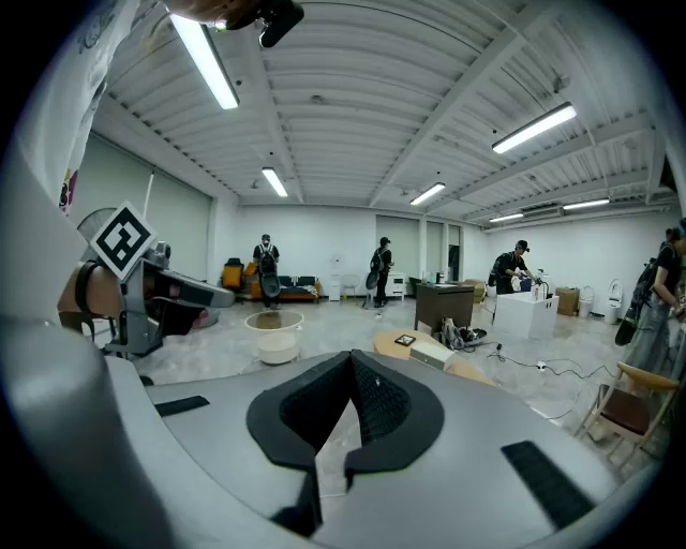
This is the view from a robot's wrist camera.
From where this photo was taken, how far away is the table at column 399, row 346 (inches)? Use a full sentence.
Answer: The table at column 399, row 346 is at a depth of 42.8 in.
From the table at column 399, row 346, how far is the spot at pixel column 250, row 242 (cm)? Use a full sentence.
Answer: A straight line from the table at column 399, row 346 to the spot at pixel column 250, row 242 would be 466.9 cm long.
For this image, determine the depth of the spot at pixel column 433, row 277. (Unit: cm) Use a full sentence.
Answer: The camera is separated from the spot at pixel column 433, row 277 by 244.3 cm.
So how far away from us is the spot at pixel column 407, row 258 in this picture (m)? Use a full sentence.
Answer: From the viewpoint of this photo, the spot at pixel column 407, row 258 is 4.998 m away.
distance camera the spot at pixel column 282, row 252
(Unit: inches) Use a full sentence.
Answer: In camera coordinates, the spot at pixel column 282, row 252 has a depth of 169.5 in.
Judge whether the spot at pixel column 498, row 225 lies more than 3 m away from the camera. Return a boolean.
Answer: True
